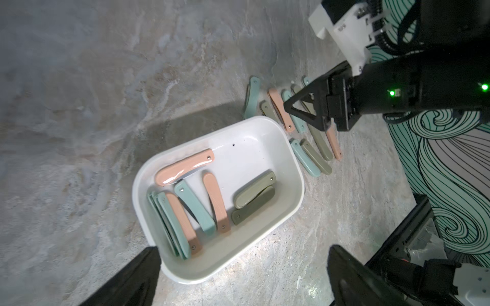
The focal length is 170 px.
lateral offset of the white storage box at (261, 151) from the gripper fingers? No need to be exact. 4 cm right
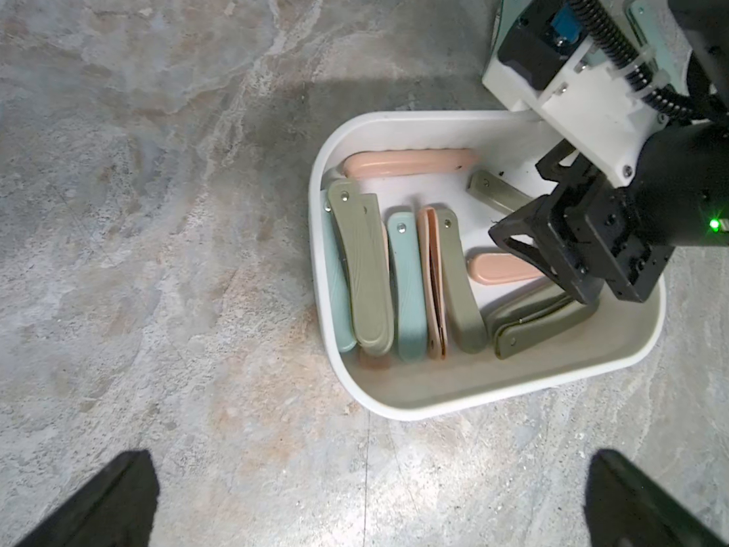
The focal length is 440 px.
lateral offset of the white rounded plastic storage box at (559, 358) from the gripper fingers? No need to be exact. 13 cm right
